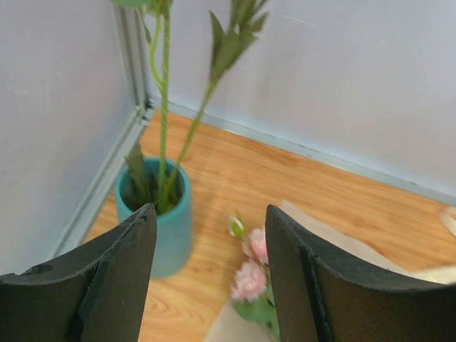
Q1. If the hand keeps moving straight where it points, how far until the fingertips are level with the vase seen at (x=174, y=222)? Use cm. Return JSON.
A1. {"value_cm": 7}

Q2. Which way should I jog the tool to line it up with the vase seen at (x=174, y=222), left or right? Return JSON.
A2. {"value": "left"}

